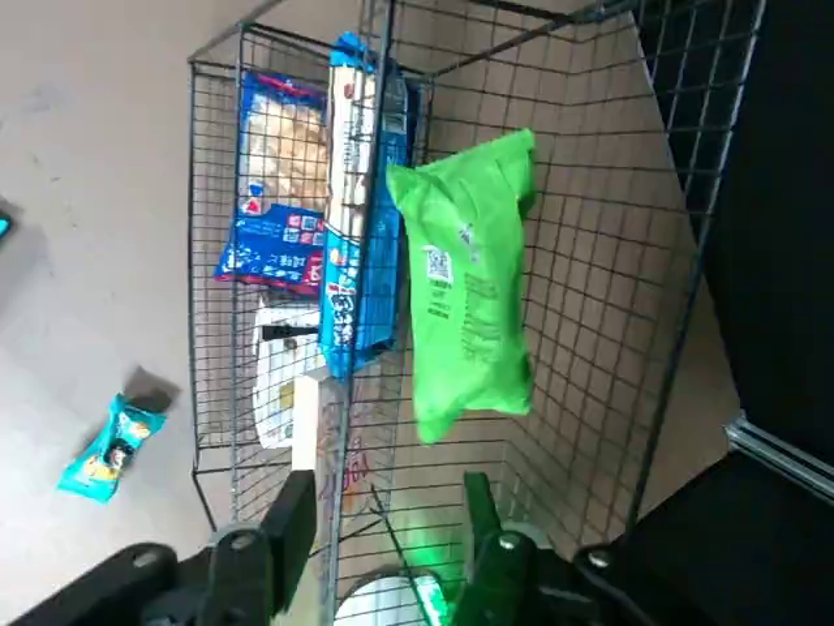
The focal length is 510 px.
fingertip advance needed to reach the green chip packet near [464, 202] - 1.4 in.
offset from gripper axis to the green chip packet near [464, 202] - 1.0 in to the right, then 3.6 in up.
